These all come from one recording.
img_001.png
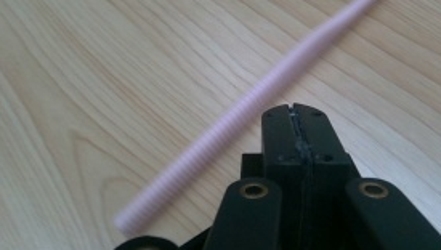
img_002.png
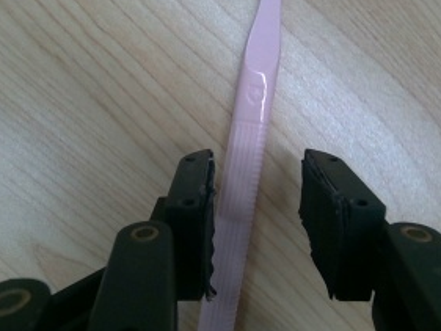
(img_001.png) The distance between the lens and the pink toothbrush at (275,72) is 153 millimeters.
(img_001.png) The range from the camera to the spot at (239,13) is 171 millimeters.
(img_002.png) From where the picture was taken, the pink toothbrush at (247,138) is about 121 millimeters away.
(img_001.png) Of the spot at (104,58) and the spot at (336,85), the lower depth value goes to the spot at (336,85).
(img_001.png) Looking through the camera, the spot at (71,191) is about 157 millimeters away.
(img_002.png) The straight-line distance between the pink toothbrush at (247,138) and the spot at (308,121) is 23 millimeters.
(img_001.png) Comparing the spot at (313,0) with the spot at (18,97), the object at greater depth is the spot at (18,97).
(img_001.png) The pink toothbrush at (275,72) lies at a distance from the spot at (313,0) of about 43 millimeters.
